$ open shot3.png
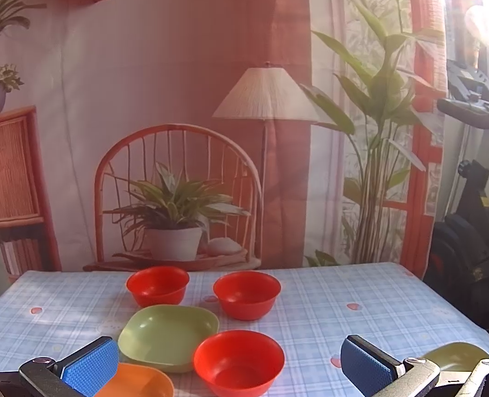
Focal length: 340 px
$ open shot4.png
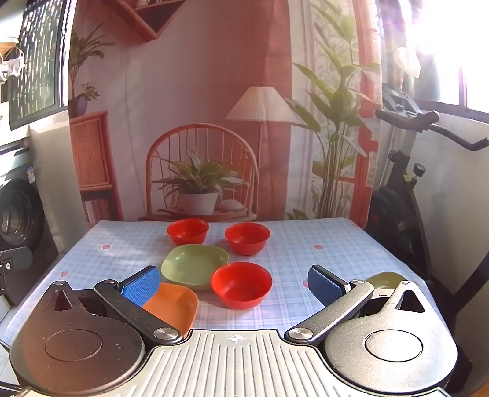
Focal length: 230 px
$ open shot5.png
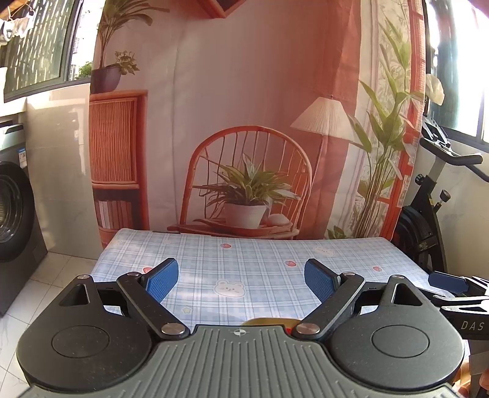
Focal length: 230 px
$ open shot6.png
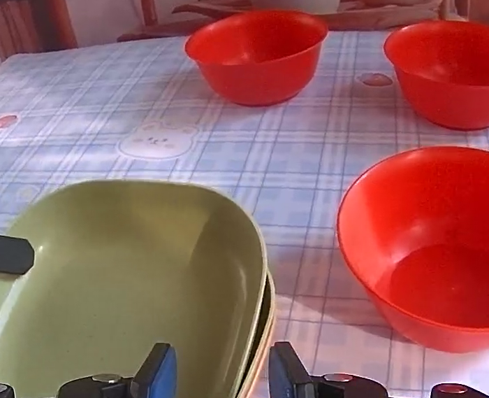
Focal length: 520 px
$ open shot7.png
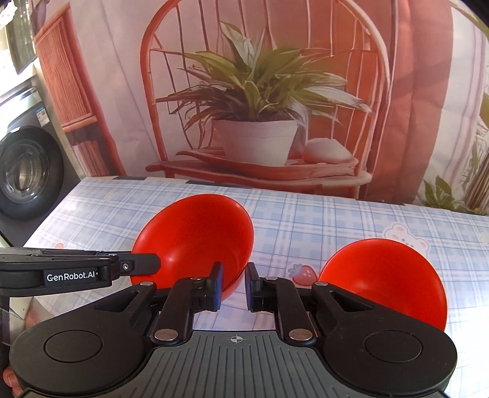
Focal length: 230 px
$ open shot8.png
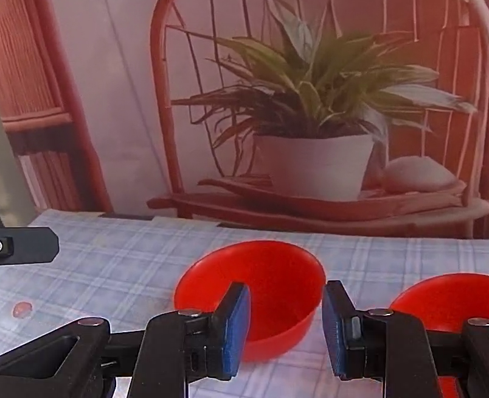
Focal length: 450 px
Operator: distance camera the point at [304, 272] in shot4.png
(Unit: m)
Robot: 0.519 metres
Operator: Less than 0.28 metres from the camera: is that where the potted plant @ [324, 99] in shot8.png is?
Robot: No
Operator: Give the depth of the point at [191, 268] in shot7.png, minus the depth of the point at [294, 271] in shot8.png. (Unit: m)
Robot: -0.174 metres
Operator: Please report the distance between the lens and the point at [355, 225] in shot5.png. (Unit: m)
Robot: 0.862 metres
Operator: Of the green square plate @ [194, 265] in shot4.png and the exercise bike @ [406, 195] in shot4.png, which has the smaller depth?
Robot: The green square plate
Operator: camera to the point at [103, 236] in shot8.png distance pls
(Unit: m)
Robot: 0.545 metres
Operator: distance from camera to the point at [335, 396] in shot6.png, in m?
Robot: 0.092 metres
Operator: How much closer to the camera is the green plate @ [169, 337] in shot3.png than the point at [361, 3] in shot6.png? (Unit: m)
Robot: 0.104 metres
